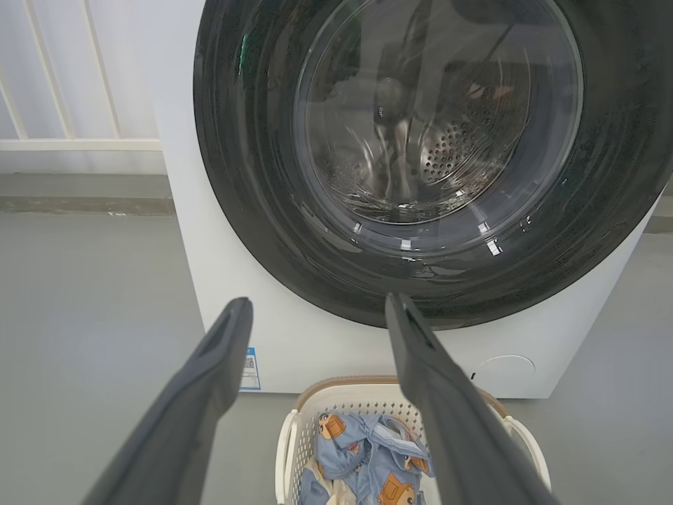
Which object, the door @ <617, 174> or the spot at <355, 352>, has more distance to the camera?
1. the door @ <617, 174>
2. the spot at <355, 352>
2
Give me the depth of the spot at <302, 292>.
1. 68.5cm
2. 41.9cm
2
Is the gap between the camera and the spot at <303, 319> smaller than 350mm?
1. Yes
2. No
2
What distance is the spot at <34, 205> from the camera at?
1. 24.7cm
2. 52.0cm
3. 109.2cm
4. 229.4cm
3
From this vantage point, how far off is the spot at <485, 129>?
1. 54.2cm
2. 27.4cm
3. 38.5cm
3
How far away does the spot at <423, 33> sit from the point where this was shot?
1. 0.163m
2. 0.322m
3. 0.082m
2
